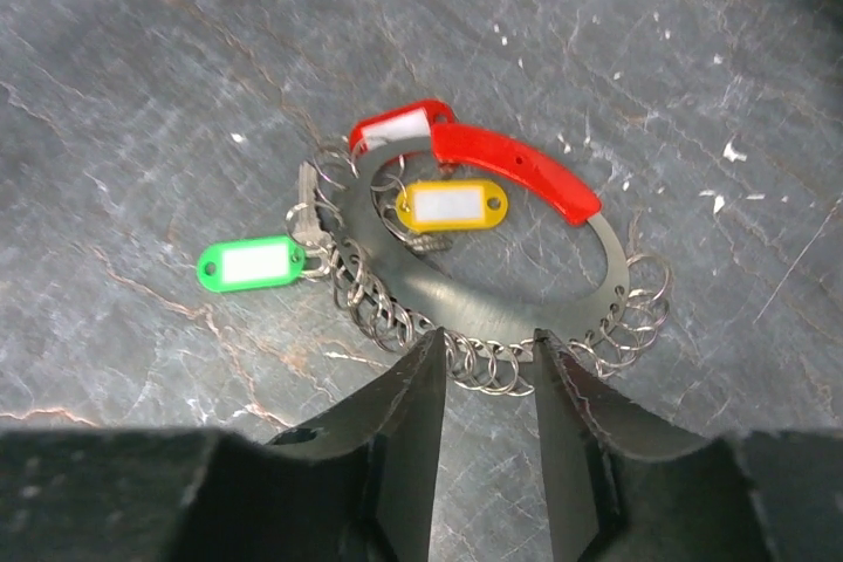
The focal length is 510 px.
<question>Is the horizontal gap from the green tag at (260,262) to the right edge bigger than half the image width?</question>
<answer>yes</answer>
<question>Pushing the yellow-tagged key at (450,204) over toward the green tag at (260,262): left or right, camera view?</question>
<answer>left</answer>
